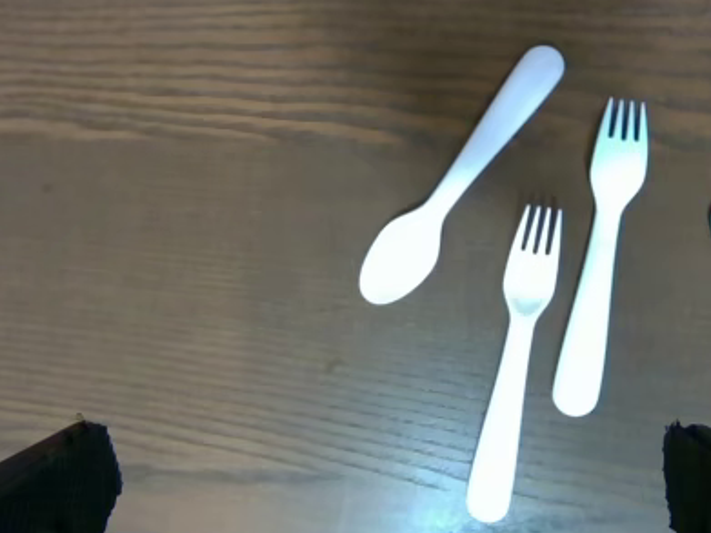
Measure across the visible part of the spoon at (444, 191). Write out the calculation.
True span ≈ 16.1 cm
Edges: (371, 301), (543, 46)
Span in the image = √((543 - 371)² + (301 - 46)²) = 308 px
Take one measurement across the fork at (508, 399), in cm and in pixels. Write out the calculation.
True span ≈ 16.2 cm
Edges: (488, 520), (542, 206)
Span in the image = √((542 - 488)² + (520 - 206)²) = 319 px
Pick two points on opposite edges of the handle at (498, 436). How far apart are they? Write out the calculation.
True span ≈ 10.6 cm
Edges: (484, 521), (518, 317)
Span in the image = √((518 - 484)² + (521 - 317)²) = 207 px
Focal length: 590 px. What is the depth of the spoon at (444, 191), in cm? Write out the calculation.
Depth = focal length · true span / span in the image = 590 · 16.1 / 308 = 30.8 cm
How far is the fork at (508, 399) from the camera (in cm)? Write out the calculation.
Depth = focal length · true span / span in the image = 590 · 16.2 / 319 = 30.0 cm
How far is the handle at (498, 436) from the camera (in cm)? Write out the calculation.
Depth = focal length · true span / span in the image = 590 · 10.6 / 207 = 30.2 cm
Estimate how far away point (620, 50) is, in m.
0.301
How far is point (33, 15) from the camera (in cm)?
36.8
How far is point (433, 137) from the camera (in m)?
0.316
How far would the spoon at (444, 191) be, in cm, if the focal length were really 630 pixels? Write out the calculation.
Depth = focal length · true span / span in the image = 630 · 16.1 / 308 = 32.9 cm
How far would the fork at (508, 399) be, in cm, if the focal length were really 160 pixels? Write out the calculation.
Depth = focal length · true span / span in the image = 160 · 16.2 / 319 = 8.1 cm
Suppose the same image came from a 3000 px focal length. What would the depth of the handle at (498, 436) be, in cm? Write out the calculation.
Depth = focal length · true span / span in the image = 3000 · 10.6 / 207 = 153.6 cm
